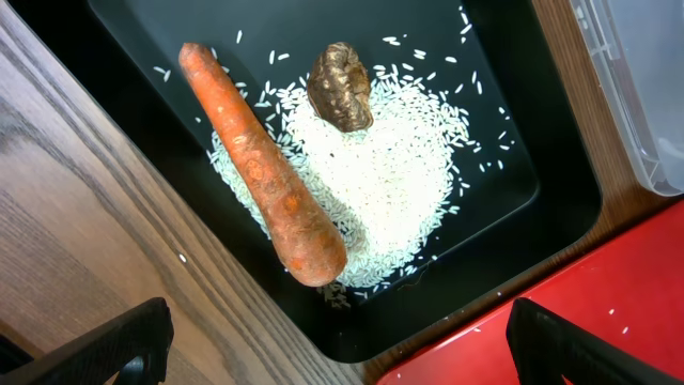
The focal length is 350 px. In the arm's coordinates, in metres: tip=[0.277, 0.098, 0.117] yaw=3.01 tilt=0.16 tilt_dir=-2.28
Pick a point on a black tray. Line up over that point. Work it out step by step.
Black tray: pixel (503, 230)
Going straight down, the gripper lands at: (323, 185)
Gap right in the picture ≈ 0.119 m
Gap up in the picture ≈ -0.032 m
Picture right, in the arm's axes = (cos(yaw), sin(yaw)) = (cos(3.01), sin(3.01)) = (-0.991, 0.131)
Picture up, in the arm's axes = (-sin(yaw), cos(yaw)) = (-0.131, -0.991)
Move = gap right × picture right + gap up × picture up = 0.119 × (-0.991, 0.131) + (-0.032) × (-0.131, -0.991) = (-0.114, 0.047) m
Target = tip + move = (0.277, 0.098) + (-0.114, 0.047) = (0.163, 0.145) m
Length of the move = √((-0.114)² + 0.047²) = 0.123 m
Lined up before the move (within 0.02 m)? 0.123 ≥ 0.02, so no
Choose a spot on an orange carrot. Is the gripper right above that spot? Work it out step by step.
Orange carrot: pixel (266, 181)
Going straight down, the gripper lands at: (323, 185)
Gap right in the picture ≈ -0.030 m
Gap up in the picture ≈ 0.012 m
Picture right, in the arm's axes = (cos(yaw), sin(yaw)) = (cos(3.01), sin(3.01)) = (-0.991, 0.131)
Picture up, in the arm's axes = (-sin(yaw), cos(yaw)) = (-0.131, -0.991)
Move = gap right × picture right + gap up × picture up = -0.030 × (-0.991, 0.131) + 0.012 × (-0.131, -0.991) = (0.028, -0.016) m
Target = tip + move = (0.277, 0.098) + (0.028, -0.016) = (0.305, 0.082) m
Length of the move = √(0.028² + (-0.016)²) = 0.032 m
Lined up (within 0.02 m)? 0.032 ≥ 0.02, so no
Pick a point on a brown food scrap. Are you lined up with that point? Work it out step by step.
Brown food scrap: pixel (340, 85)
Going straight down, the gripper lands at: (323, 185)
Gap right in the picture ≈ 0.007 m
Gap up in the picture ≈ 0.059 m
Picture right, in the arm's axes = (cos(yaw), sin(yaw)) = (cos(3.01), sin(3.01)) = (-0.991, 0.131)
Picture up, in the arm's axes = (-sin(yaw), cos(yaw)) = (-0.131, -0.991)
Move = gap right × picture right + gap up × picture up = 0.007 × (-0.991, 0.131) + 0.059 × (-0.131, -0.991) = (-0.015, -0.058) m
Target = tip + move = (0.277, 0.098) + (-0.015, -0.058) = (0.262, 0.040) m
Length of the move = √((-0.015)² + (-0.058)²) = 0.060 m
Lined up (within 0.02 m)? 0.060 ≥ 0.02, so no
